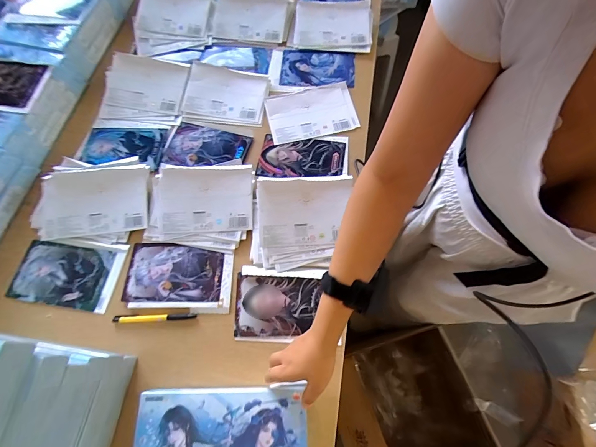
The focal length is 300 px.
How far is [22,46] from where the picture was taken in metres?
0.649

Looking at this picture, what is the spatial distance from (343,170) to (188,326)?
40.5 centimetres

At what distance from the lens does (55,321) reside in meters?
0.514

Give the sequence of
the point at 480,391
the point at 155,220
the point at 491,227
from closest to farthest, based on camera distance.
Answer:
the point at 491,227 < the point at 155,220 < the point at 480,391

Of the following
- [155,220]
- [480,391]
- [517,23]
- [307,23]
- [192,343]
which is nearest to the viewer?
[517,23]

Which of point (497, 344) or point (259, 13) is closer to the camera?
point (259, 13)

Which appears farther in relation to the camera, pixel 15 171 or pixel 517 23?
pixel 15 171

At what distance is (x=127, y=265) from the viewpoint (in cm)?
54.9

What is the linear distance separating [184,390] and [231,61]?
2.329ft

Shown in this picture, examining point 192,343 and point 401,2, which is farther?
point 401,2

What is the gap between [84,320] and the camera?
0.514m

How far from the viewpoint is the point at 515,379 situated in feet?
3.463

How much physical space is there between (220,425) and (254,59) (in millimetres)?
750

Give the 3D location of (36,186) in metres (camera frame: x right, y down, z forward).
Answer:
(-0.543, -0.078, 0.618)

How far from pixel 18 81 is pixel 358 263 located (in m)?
0.771

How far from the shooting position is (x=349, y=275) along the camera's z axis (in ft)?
1.121

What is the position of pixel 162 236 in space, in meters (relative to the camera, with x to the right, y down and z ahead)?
(-0.252, 0.025, 0.556)

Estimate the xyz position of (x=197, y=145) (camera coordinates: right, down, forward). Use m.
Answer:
(-0.215, -0.166, 0.635)

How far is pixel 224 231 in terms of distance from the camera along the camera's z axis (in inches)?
21.81

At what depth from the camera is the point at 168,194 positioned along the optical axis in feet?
1.846

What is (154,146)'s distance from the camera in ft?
2.092

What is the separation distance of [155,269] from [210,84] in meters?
0.419

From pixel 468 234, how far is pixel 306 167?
0.315 m
